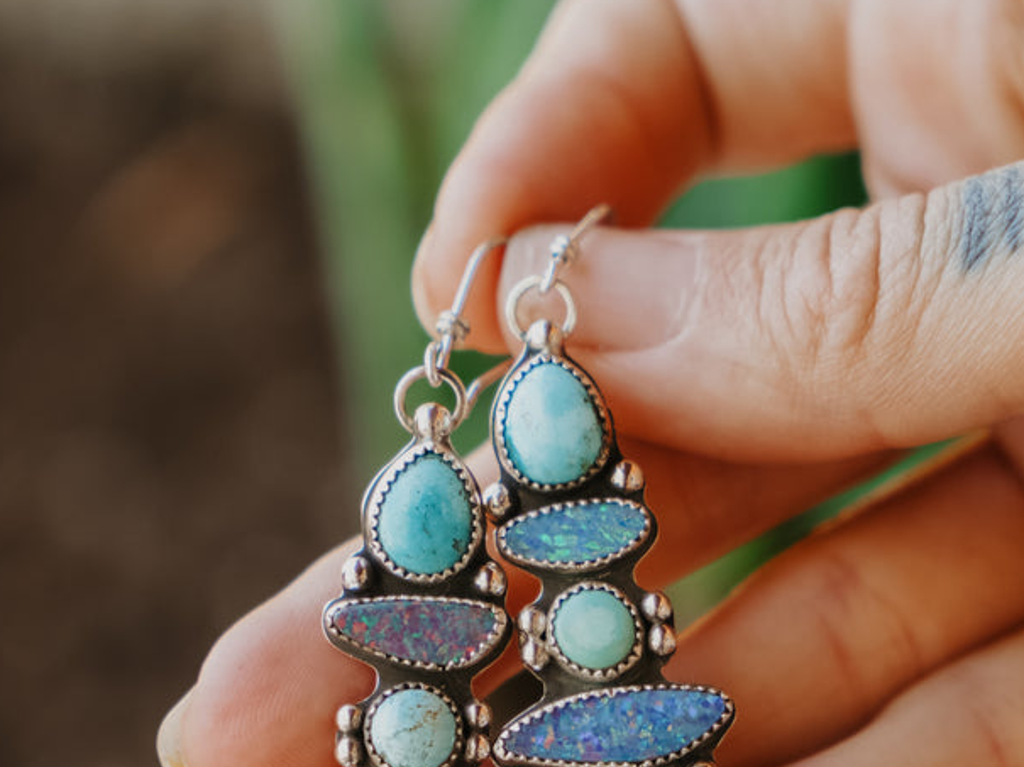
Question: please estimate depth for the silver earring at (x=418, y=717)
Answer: 251 mm

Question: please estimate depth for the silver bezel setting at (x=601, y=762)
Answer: 251 mm

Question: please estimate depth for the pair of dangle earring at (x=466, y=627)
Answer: 255 mm

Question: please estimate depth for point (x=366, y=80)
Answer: 334 mm

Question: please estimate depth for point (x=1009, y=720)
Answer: 268 mm

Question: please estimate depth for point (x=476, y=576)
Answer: 257 mm

